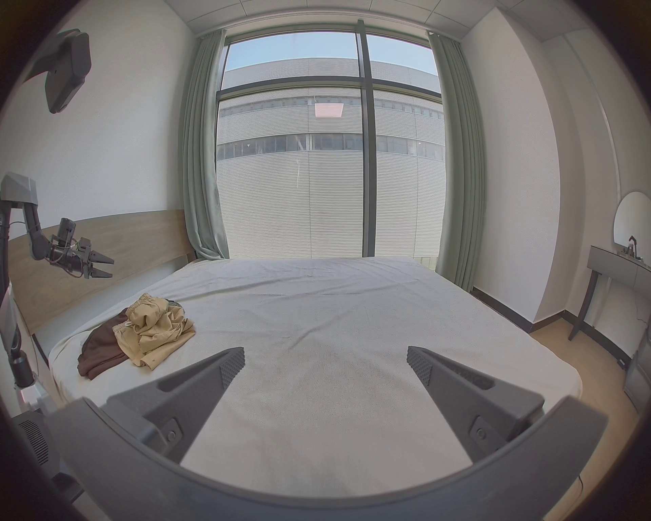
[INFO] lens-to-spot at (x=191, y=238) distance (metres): 1.29
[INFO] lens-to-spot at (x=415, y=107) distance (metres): 1.18
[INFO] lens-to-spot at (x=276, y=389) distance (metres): 0.35
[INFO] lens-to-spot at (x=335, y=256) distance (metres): 1.63
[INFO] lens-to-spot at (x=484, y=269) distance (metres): 1.31
